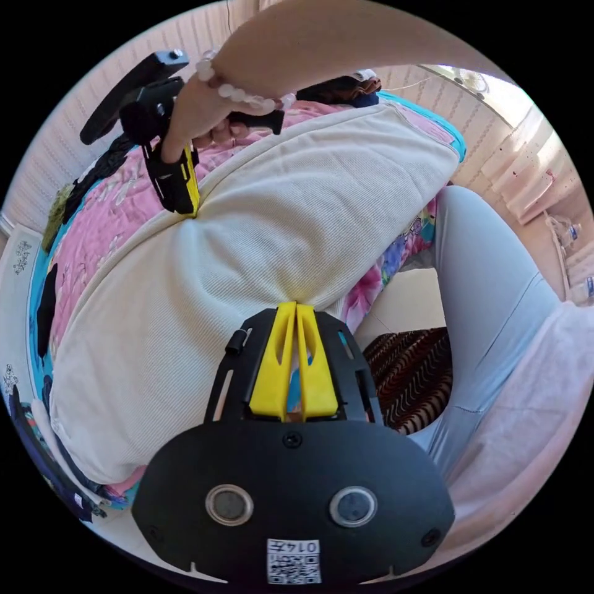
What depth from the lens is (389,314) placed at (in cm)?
71.1

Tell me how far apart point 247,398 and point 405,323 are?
0.80 m

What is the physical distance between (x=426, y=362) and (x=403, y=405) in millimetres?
96

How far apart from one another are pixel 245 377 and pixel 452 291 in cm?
31.0

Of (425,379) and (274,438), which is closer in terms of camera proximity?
(274,438)

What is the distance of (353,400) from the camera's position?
0.06 m

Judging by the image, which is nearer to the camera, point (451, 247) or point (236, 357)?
point (236, 357)

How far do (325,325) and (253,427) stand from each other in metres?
0.07

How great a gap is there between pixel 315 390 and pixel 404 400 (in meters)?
0.31

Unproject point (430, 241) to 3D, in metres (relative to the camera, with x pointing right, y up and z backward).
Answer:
(0.271, 0.128, -0.288)

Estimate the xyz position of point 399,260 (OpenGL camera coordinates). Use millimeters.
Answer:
(171, 73, -266)

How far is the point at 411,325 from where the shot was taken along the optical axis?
0.68 metres

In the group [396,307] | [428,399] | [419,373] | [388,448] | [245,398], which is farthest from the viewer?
[396,307]

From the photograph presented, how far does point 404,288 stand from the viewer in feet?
2.47

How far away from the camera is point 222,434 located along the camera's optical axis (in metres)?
0.04

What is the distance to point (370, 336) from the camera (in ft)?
2.27

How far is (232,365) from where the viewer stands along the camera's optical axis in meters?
0.07

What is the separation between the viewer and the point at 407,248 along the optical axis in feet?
0.89

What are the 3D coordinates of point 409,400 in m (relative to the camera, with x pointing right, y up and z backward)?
(0.202, -0.179, -0.255)

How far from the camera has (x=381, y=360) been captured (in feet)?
1.51

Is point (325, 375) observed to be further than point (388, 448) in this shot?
Yes

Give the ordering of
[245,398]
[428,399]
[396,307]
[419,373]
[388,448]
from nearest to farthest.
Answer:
[388,448], [245,398], [428,399], [419,373], [396,307]
